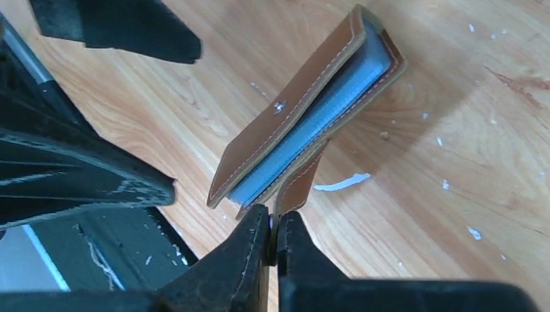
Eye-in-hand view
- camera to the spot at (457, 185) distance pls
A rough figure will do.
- 8 inches
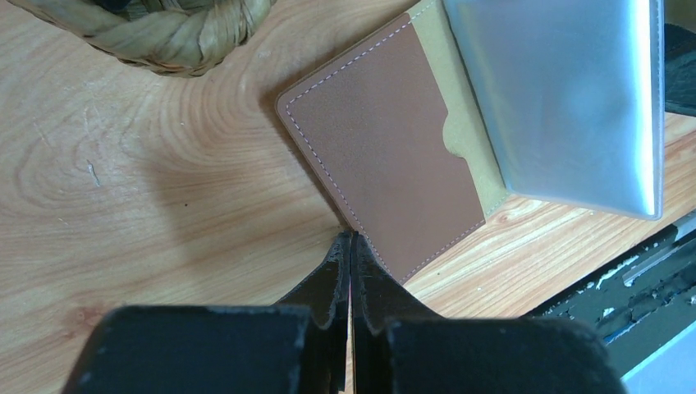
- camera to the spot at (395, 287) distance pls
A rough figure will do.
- 4 inches
